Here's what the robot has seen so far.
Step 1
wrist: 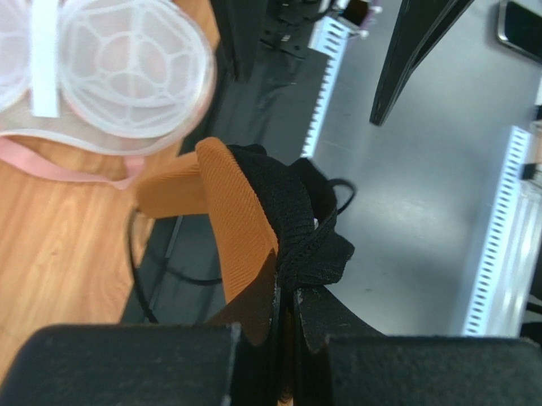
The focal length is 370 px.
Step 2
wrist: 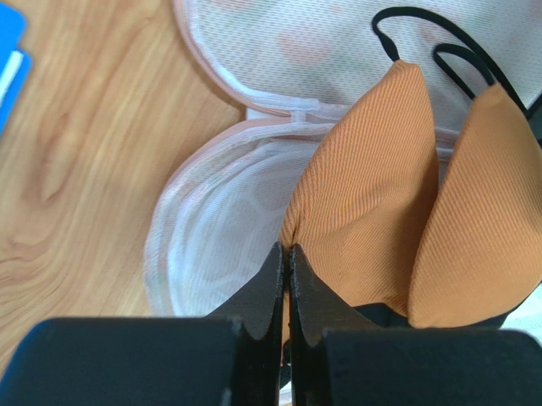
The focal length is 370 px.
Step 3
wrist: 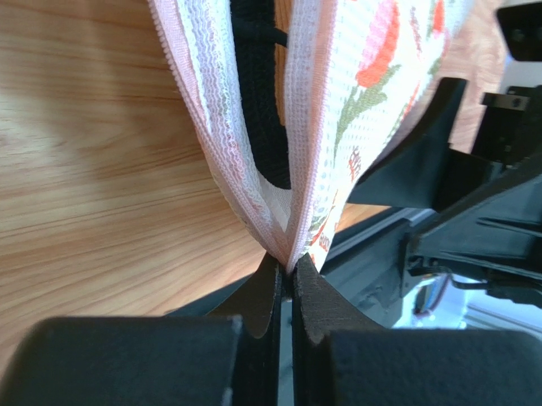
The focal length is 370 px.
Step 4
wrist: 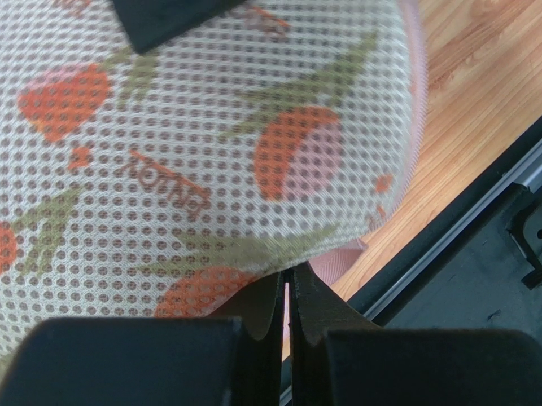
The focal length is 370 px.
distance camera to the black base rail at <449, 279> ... 0.211 m
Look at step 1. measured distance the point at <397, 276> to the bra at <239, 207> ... 0.431 m
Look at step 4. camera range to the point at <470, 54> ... 0.198 m
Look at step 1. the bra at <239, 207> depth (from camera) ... 0.147 m
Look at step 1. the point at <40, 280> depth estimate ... 0.378 m
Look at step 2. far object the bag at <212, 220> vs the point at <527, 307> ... the point at <527, 307>
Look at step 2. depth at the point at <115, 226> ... 0.203 m
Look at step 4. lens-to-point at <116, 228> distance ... 0.108 m
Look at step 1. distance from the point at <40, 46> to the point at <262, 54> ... 0.229 m
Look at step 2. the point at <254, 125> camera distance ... 0.190 m
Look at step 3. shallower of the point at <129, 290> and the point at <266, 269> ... the point at <266, 269>
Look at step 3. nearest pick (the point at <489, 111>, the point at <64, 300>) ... the point at <64, 300>
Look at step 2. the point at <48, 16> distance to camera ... 0.175 m
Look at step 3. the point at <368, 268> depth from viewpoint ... 0.318 m
